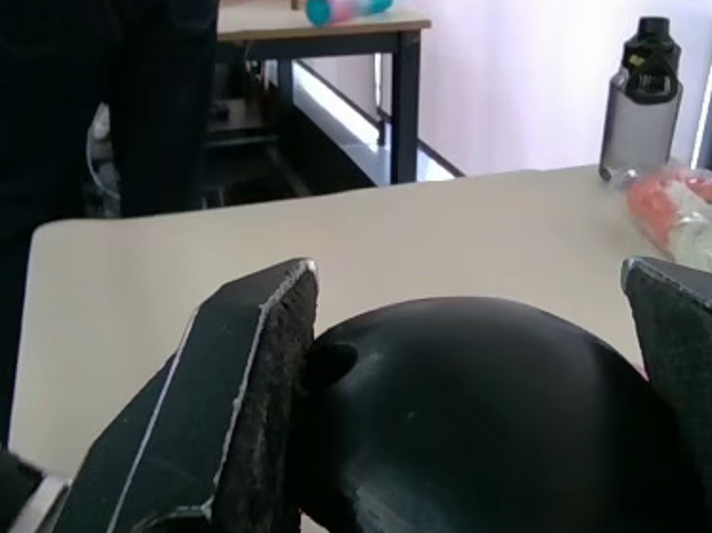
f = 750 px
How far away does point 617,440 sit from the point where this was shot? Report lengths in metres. 0.07 metres
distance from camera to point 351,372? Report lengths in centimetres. 8 centimetres
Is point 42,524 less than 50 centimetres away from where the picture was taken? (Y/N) Y
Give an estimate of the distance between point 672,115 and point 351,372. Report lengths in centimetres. 88 centimetres
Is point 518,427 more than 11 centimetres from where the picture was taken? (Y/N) N
